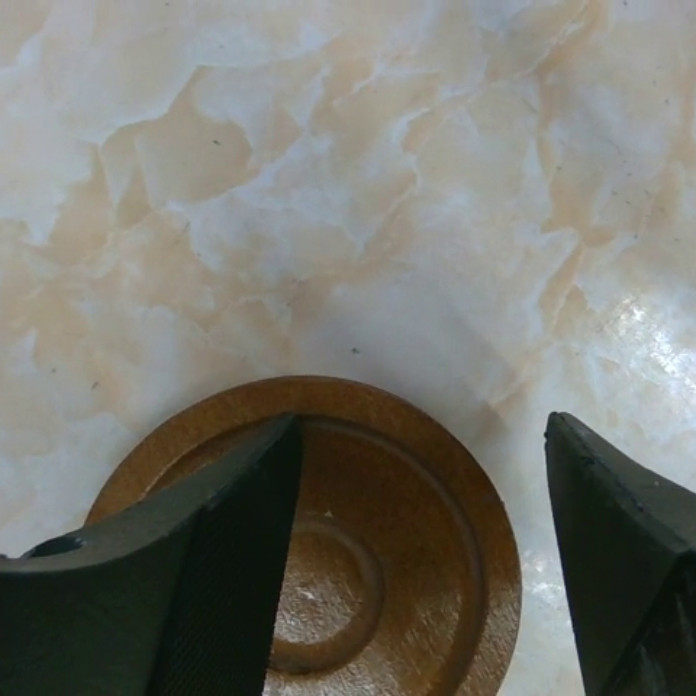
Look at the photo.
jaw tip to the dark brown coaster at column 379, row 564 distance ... 3.9 cm
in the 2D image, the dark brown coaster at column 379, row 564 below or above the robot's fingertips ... below
